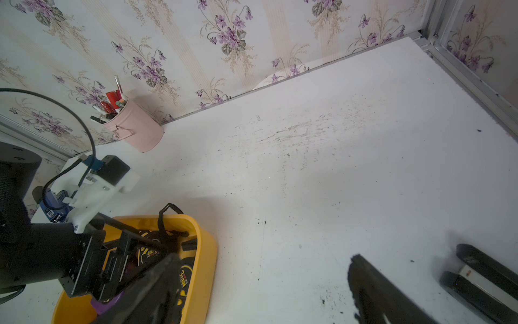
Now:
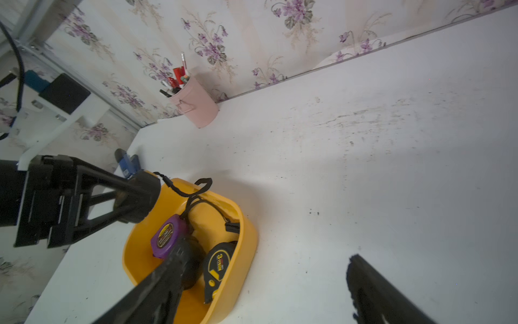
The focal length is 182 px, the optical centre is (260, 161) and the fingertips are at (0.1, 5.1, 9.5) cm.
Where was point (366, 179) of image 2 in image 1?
[301, 185]
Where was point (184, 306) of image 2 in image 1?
out of view
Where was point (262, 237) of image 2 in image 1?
[218, 253]
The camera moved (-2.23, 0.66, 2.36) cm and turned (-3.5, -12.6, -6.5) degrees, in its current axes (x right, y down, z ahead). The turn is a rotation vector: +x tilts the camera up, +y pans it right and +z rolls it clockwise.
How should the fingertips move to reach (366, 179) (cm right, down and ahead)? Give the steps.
Match in image 1: (301, 185)
Lens distortion: small
With the camera's turn undone = (301, 185) rotated by (3.5, 12.6, 6.5) degrees = (343, 182)
Shift in x = 343 - 366 = -23 px
Pixels from centre = 343 - 260 = 83 px
Depth = (focal length * move right - pixels from centre * move ahead) / shift = (182 * (-2.23) - 83 * 2.36) / (-23) = (-405.86 - 195.88) / (-23) = -601.74 / (-23) = 26.2 cm
Right of the camera = (x - centre x) * depth / focal length = (366 - 260) * 26.2 / 182 = 15.3 cm
Down from the camera = (y - centre y) * depth / focal length = (179 - 161) * 26.2 / 182 = 2.6 cm
From the fingertips = (right, down, depth) - fingertips = (15.3, 2.6, 26.2) - (0.1, 5.1, 9.5) = (15.2, -2.5, 16.7) cm
If I closed now, would that point be between the fingertips? no
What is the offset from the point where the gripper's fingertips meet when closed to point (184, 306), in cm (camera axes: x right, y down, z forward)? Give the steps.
Match in image 1: out of view, so can't triangulate
Estimated depth ~ 26.8 cm
Right of the camera ~ -11.2 cm
Down from the camera ~ 20.0 cm
From the fingertips = (right, down, depth) - fingertips = (-11.2, 20.0, 26.8) - (0.1, 5.1, 9.5) = (-11.3, 14.9, 17.3) cm
If I closed now, would that point be between the fingertips? no
